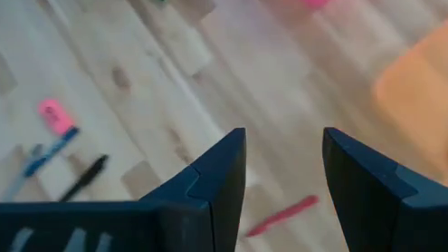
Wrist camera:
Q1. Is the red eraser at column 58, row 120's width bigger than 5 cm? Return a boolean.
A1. False

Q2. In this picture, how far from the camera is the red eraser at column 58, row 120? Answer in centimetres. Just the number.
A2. 37.0

